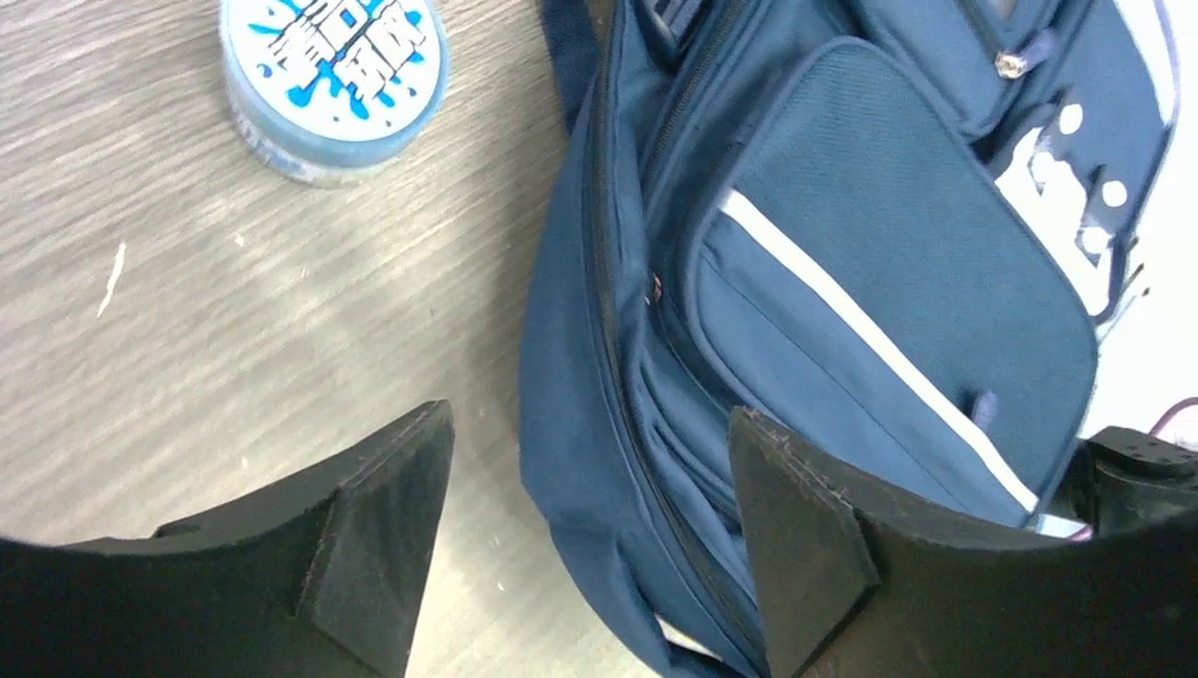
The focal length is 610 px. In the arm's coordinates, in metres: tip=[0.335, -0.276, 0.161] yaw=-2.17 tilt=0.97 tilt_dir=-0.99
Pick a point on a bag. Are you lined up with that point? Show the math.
Bag: at (859, 170)
Going straight down, the gripper lands at: (438, 381)
Error right in the picture ≈ 0.143 m
Error up in the picture ≈ 0.088 m
Picture right, in the arm's axes = (cos(yaw), sin(yaw)) = (cos(-2.17), sin(-2.17)) = (-0.564, -0.826)
Picture up, in the arm's axes = (-sin(yaw), cos(yaw)) = (0.826, -0.564)
Move = error right * picture right + error up * picture up = 0.143 * (-0.564, -0.826) + 0.088 * (0.826, -0.564) = (-0.008, -0.168) m
New position = tip + move = (0.335, -0.276) + (-0.008, -0.168) = (0.327, -0.444) m
Length of the move = sqrt((-0.008)^2 + (-0.168)^2) = 0.168 m
Lined up (within 0.02 m)? 0.168 >= 0.02, so no
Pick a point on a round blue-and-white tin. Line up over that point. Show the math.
Round blue-and-white tin: at (335, 62)
Going straight down, the gripper lands at: (438, 381)
Error right in the picture ≈ -0.051 m
Error up in the picture ≈ 0.100 m
Picture right, in the arm's axes = (cos(yaw), sin(yaw)) = (cos(-2.17), sin(-2.17)) = (-0.564, -0.826)
Picture up, in the arm's axes = (-sin(yaw), cos(yaw)) = (0.826, -0.564)
Move = error right * picture right + error up * picture up = -0.051 * (-0.564, -0.826) + 0.100 * (0.826, -0.564) = (0.111, -0.014) m
New position = tip + move = (0.335, -0.276) + (0.111, -0.014) = (0.446, -0.290) m
Length of the move = sqrt(0.111^2 + (-0.014)^2) = 0.112 m
Already lined up (within 0.02 m)? 0.112 >= 0.02, so no
